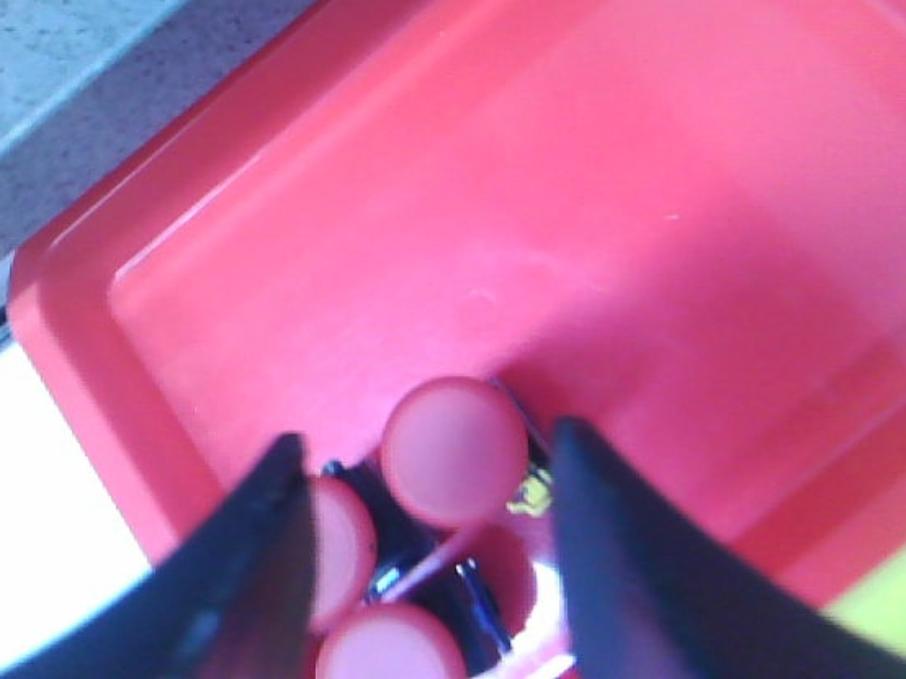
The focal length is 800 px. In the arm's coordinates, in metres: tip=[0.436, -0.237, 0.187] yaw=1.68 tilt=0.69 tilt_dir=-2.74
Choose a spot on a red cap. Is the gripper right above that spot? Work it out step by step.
Red cap: pixel (453, 449)
Spot straight below the gripper: (522, 497)
Error right in the picture ≈ -0.016 m
Error up in the picture ≈ 0.012 m
Picture right, in the arm's axes = (cos(yaw), sin(yaw)) = (cos(1.68), sin(1.68)) = (-0.109, 0.994)
Picture up, in the arm's axes = (-sin(yaw), cos(yaw)) = (-0.994, -0.109)
Move = error right * picture right + error up * picture up = -0.016 * (-0.109, 0.994) + 0.012 * (-0.994, -0.109) = (-0.010, -0.017) m
Goal = tip + move = (0.436, -0.237) + (-0.010, -0.017) = (0.426, -0.254) m
Distance to move = sqrt((-0.010)^2 + (-0.017)^2) = 0.01972 m
Lined up (within 0.02 m)? 0.01972 < 0.02, so yes
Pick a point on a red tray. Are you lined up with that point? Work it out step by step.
Red tray: pixel (607, 154)
Spot straight below the gripper: (522, 497)
Error right in the picture ≈ 0.028 m
Error up in the picture ≈ 0.118 m
Picture right, in the arm's axes = (cos(yaw), sin(yaw)) = (cos(1.68), sin(1.68)) = (-0.109, 0.994)
Picture up, in the arm's axes = (-sin(yaw), cos(yaw)) = (-0.994, -0.109)
Move = error right * picture right + error up * picture up = 0.028 * (-0.109, 0.994) + 0.118 * (-0.994, -0.109) = (-0.120, 0.015) m
Goal = tip + move = (0.436, -0.237) + (-0.120, 0.015) = (0.316, -0.222) m
Distance to move = sqrt((-0.120)^2 + 0.015^2) = 0.121 m
Lined up (within 0.02 m)? 0.121 >= 0.02, so no
